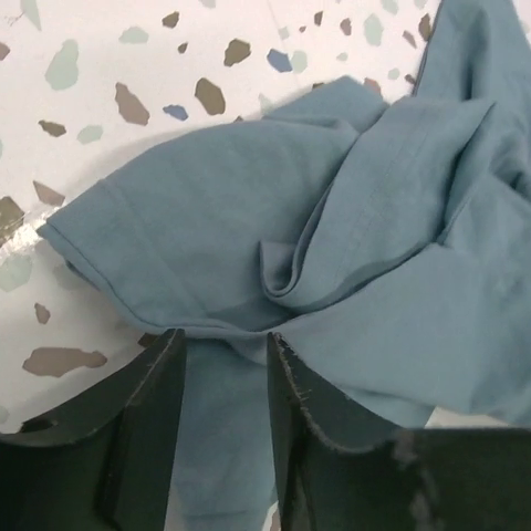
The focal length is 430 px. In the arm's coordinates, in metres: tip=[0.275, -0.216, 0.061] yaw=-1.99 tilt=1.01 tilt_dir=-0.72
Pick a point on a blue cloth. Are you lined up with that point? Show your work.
Blue cloth: pixel (410, 237)
Going straight down, the gripper lands at: (201, 336)
Gap right in the image ≈ 0.099 m
Gap up in the image ≈ 0.045 m
Image right, in the arm's axes = (cos(yaw), sin(yaw)) = (cos(-1.99), sin(-1.99)) = (-0.407, -0.913)
Image up, in the arm's axes = (-sin(yaw), cos(yaw)) = (0.913, -0.407)
Move = gap right × image right + gap up × image up = 0.099 × (-0.407, -0.913) + 0.045 × (0.913, -0.407) = (0.001, -0.109) m
Target = tip + move = (0.275, -0.216) + (0.001, -0.109) = (0.276, -0.325) m
Distance to move = √(0.001² + (-0.109)²) = 0.109 m
Lined up (within 0.02 m)? 0.109 ≥ 0.02, so no
